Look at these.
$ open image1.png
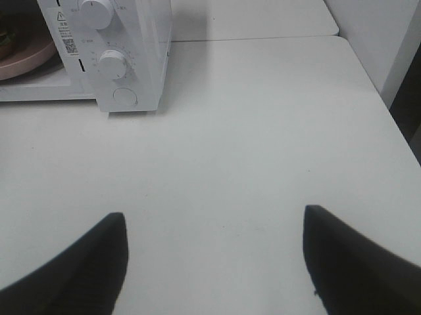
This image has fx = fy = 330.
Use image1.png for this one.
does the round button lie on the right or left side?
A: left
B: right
A
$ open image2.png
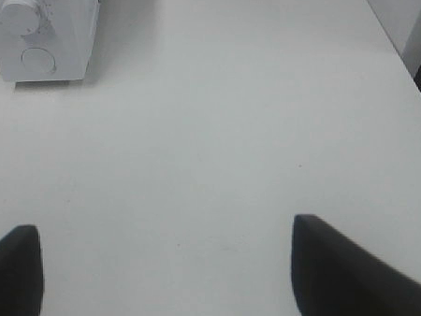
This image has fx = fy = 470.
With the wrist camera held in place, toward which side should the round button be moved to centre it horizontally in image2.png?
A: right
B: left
A
